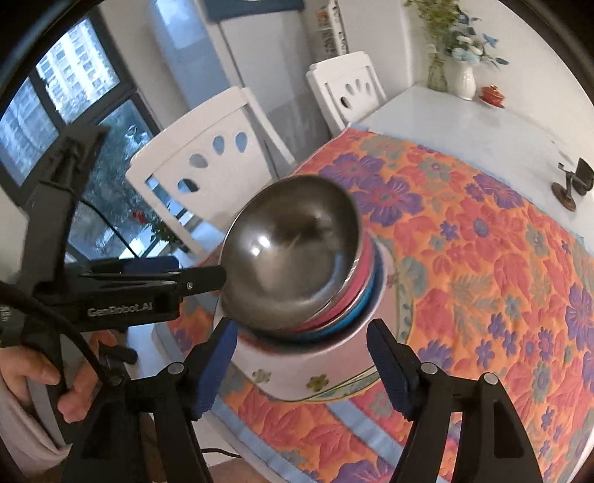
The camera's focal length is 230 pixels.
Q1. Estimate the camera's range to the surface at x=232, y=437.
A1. 19.8 centimetres

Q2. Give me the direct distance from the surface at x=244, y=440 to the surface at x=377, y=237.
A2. 29.6 centimetres

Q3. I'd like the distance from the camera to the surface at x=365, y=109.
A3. 58.3 centimetres

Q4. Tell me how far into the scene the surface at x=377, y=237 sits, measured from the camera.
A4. 28.4 centimetres

